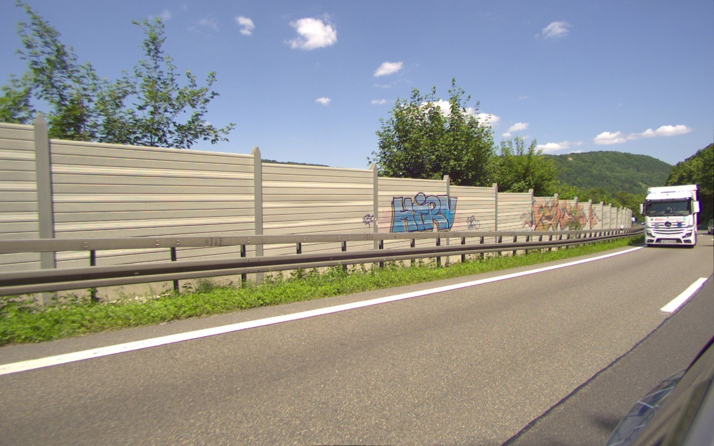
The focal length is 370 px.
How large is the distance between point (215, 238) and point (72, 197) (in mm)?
2610

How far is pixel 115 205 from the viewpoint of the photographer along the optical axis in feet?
23.4

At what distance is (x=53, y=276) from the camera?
17.5ft

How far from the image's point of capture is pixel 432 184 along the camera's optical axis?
13.5 m

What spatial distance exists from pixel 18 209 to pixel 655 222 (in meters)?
31.2

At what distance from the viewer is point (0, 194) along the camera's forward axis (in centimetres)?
608

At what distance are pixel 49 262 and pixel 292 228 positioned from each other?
4.97 metres

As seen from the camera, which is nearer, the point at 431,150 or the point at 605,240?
the point at 431,150

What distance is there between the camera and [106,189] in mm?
7023

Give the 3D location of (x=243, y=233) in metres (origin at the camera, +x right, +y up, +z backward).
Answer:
(-2.23, -0.29, -7.58)

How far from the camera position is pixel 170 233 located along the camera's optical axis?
777cm

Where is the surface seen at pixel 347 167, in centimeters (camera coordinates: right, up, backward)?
(-13, 146, -1086)

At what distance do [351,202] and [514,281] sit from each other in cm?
493

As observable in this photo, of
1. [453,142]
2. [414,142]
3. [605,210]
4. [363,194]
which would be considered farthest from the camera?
[605,210]

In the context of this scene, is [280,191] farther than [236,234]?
Yes

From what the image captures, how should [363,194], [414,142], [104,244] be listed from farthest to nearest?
[414,142] > [363,194] > [104,244]

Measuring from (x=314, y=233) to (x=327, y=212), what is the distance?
69cm

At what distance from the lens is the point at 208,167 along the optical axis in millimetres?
8262

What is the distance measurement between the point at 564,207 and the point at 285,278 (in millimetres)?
21146

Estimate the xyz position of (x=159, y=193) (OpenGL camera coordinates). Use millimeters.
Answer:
(-3997, 496, -7646)

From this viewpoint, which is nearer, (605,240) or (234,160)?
(234,160)

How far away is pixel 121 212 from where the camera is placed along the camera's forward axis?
7.20 m

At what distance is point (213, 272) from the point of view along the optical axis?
6.74m
